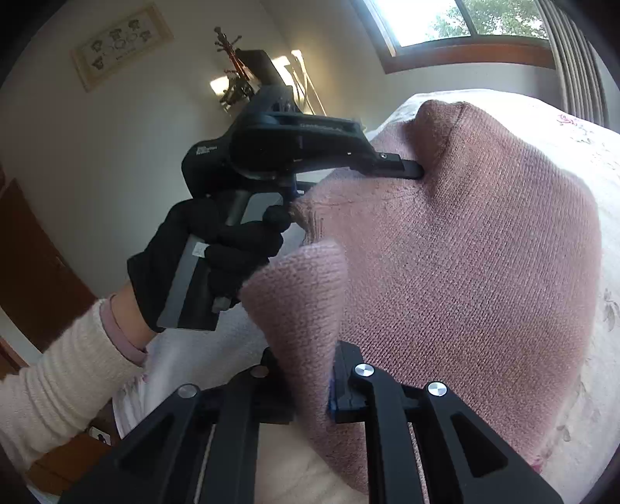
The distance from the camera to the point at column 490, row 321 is 114 millimetres.
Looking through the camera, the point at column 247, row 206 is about 161 millimetres away.
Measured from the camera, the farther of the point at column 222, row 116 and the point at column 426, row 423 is the point at column 222, row 116.
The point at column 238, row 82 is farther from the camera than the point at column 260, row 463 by 1264 millimetres.
